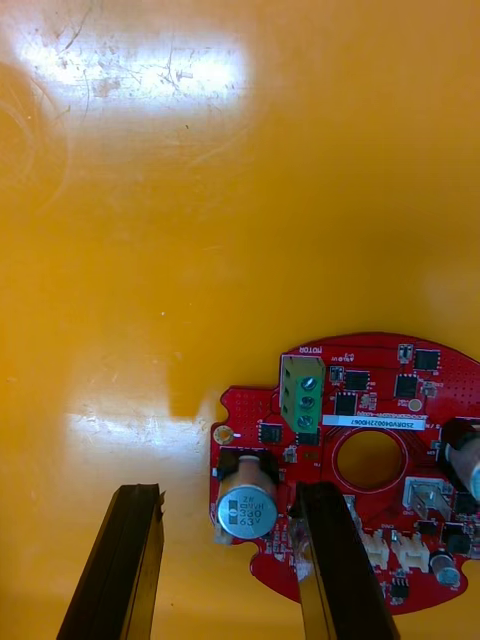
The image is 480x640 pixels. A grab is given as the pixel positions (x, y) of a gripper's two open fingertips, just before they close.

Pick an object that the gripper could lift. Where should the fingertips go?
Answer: [[242, 370], [356, 393]]

